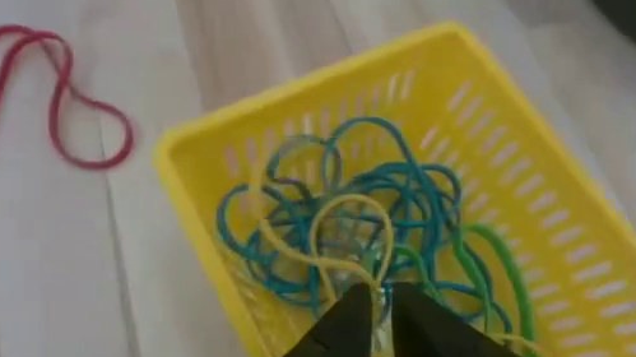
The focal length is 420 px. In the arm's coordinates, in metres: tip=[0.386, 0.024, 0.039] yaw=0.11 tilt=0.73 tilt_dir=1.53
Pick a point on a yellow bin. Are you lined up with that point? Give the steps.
Yellow bin: at (625, 332)
Going straight down, the gripper lands at: (351, 326)
Error right in the image ≈ 0.085 m
Error up in the image ≈ -0.005 m
Image right, in the arm's axes = (cos(yaw), sin(yaw)) = (cos(0.11), sin(0.11)) = (0.994, 0.110)
Image up, in the arm's axes = (-sin(yaw), cos(yaw)) = (-0.110, 0.994)
Move = error right × image right + error up × image up = 0.085 × (0.994, 0.110) + (-0.005) × (-0.110, 0.994) = (0.085, 0.004) m
Goal = tip + move = (0.386, 0.024) + (0.085, 0.004) = (0.471, 0.028) m
Length of the move = √(0.085² + 0.004²) = 0.085 m
Lined up (within 0.02 m)? 0.085 ≥ 0.02, so no
